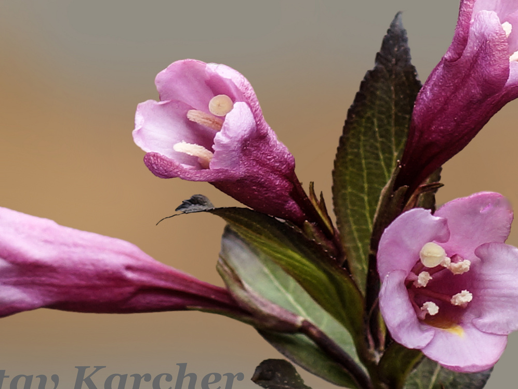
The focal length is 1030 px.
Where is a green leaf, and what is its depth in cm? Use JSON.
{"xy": [373, 145], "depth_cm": 12.1}
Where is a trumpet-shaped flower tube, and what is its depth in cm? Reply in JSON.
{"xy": [69, 273], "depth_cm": 11.5}
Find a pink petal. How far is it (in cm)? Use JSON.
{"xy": [509, 290], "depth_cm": 10.9}
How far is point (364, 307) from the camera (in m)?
0.119
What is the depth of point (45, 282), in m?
0.114
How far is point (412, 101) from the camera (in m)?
0.120
